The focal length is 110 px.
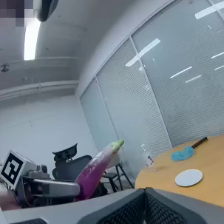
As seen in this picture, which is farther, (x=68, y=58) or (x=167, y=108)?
(x=68, y=58)

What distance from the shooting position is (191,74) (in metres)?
0.968

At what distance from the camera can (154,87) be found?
1.359 meters

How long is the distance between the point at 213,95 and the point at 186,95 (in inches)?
11.17

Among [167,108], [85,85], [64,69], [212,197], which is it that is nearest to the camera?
[212,197]

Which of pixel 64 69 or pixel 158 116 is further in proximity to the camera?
pixel 64 69

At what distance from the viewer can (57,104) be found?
312.3cm

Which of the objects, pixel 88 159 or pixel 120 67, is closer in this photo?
pixel 88 159

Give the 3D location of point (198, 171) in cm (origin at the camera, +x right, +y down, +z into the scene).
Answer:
(44.9, 31.1, 42.0)

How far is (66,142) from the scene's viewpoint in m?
2.834

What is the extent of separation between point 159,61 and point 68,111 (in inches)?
103.04

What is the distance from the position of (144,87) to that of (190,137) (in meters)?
0.880

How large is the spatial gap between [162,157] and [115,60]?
66.71 inches

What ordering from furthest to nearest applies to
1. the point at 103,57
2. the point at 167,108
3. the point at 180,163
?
the point at 103,57, the point at 167,108, the point at 180,163

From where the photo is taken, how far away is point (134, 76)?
5.257ft

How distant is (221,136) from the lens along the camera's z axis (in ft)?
2.247

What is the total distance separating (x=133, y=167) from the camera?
1.928m

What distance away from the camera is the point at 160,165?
2.468 feet

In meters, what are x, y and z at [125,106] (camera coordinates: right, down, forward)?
(0.210, -0.098, 1.842)

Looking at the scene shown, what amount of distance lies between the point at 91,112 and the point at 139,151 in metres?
1.587

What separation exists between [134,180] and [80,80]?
109.00 inches

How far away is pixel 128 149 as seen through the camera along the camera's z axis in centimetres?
193.4

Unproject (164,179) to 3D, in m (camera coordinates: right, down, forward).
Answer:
(0.296, 0.402, 0.537)
